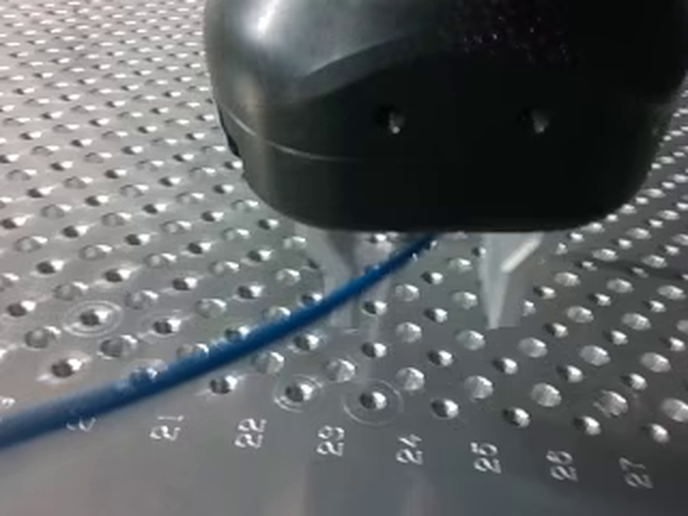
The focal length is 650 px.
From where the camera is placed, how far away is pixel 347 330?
197 millimetres

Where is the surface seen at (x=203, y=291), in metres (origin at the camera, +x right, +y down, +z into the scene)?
(-0.043, 0.010, 0.204)

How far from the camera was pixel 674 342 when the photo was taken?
0.698 feet

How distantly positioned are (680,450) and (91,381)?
157mm

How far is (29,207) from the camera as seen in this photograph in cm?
22.8

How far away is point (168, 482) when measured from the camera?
5.81 inches

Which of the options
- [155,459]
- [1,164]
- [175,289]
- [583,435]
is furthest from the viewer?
[1,164]

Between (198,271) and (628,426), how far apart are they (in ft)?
0.45

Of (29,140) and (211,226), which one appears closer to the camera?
(211,226)

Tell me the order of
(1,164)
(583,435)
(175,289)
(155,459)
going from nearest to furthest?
(155,459) → (583,435) → (175,289) → (1,164)

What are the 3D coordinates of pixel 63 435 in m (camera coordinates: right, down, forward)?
(-0.065, 0.041, 0.155)

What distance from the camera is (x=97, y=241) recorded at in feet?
0.71

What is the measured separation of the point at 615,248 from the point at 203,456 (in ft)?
0.60

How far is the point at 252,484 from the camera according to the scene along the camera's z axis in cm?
14.9

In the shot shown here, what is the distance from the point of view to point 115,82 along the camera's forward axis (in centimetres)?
32.1

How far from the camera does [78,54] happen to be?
1.129 feet

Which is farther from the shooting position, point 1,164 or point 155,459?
point 1,164

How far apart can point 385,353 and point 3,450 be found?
99 mm

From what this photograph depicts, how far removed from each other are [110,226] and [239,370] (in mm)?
80

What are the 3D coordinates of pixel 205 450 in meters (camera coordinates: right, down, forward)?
(-0.033, 0.046, 0.156)

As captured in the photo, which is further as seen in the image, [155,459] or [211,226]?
[211,226]

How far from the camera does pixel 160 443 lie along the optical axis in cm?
15.6

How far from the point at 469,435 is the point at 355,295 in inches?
2.43
